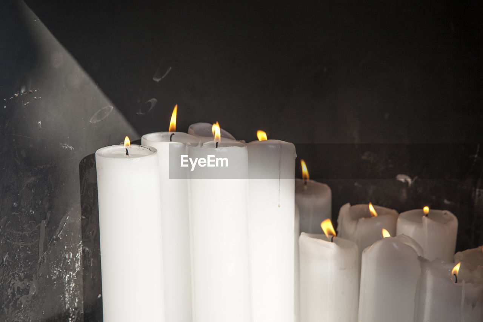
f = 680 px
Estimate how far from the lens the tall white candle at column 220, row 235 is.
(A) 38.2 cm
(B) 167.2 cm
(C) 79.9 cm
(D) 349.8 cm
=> C
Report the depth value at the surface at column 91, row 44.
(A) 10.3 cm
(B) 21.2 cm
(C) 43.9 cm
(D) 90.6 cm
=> D
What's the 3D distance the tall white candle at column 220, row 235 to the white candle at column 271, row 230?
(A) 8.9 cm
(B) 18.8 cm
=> A
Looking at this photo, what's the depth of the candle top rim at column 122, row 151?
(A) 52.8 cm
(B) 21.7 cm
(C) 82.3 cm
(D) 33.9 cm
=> C
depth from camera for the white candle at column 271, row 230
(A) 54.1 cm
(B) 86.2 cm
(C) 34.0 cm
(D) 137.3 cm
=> B
